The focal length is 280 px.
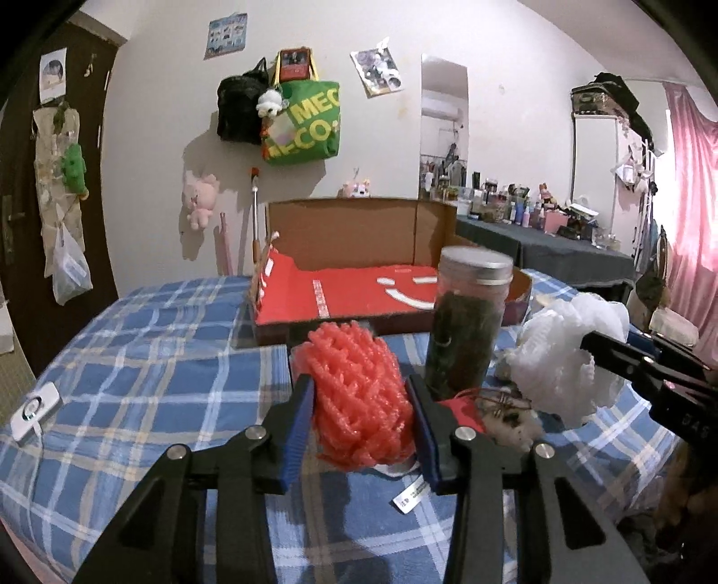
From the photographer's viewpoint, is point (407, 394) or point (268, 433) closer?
point (268, 433)

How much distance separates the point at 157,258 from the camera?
1166mm

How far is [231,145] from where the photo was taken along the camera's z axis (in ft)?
3.376

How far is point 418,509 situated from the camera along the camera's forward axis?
0.138 metres

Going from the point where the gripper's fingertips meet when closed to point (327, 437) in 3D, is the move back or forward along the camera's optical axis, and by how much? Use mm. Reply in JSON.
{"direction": "back", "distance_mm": 31}

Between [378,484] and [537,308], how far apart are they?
0.739 feet

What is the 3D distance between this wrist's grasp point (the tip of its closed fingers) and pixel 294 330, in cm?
9.3

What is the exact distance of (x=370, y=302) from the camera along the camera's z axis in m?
0.401

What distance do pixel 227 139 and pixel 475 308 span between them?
127.1 cm

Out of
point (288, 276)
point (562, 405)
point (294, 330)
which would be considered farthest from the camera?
point (288, 276)

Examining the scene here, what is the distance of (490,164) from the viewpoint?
4.359 feet

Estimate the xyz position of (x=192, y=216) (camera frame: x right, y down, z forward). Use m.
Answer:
(-0.772, -0.438, 1.046)

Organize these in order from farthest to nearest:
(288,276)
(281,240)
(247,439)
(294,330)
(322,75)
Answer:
(322,75)
(281,240)
(288,276)
(294,330)
(247,439)

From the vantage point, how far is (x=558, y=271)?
88.9 centimetres

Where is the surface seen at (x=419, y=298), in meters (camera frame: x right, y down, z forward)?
(0.092, -0.021, 0.420)

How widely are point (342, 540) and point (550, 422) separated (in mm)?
202

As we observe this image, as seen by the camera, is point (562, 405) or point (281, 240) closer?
point (562, 405)

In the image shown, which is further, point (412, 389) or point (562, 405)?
point (562, 405)

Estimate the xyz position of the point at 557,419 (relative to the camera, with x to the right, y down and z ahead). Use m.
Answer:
(0.184, 0.100, 0.193)

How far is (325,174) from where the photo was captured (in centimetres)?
120.2

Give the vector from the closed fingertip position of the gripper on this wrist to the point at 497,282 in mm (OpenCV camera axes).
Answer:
(97, -55, 45)

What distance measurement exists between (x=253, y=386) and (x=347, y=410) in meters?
0.169

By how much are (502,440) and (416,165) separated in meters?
1.408

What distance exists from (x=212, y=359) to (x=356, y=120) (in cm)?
129.8

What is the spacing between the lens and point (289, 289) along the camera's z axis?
398 millimetres

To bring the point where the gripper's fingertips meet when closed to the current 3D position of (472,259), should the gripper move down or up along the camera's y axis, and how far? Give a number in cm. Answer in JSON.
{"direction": "up", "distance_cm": 7.2}

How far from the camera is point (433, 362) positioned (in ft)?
0.735
